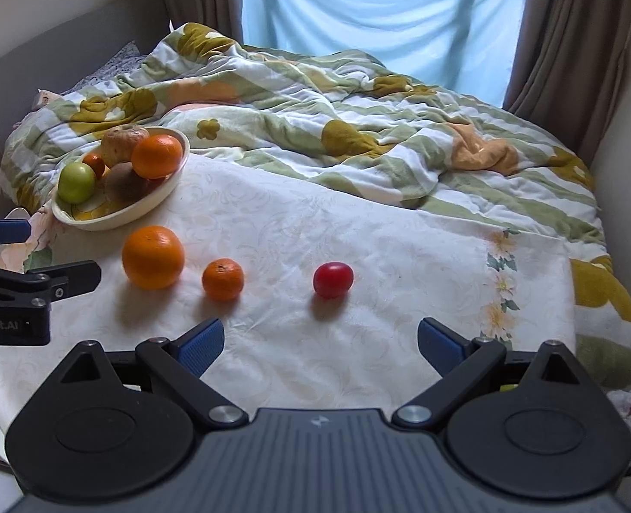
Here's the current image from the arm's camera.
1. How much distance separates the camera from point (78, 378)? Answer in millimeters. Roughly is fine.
~65 millimeters
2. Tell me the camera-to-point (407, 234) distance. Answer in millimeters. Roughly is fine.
~311 millimeters
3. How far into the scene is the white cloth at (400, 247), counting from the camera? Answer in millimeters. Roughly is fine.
~299 millimeters
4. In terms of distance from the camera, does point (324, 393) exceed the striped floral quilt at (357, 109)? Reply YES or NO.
NO
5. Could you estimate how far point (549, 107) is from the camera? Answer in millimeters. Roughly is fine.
~903 millimeters
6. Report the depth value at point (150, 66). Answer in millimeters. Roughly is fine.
~902 millimeters
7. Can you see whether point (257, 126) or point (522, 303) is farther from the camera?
Point (257, 126)
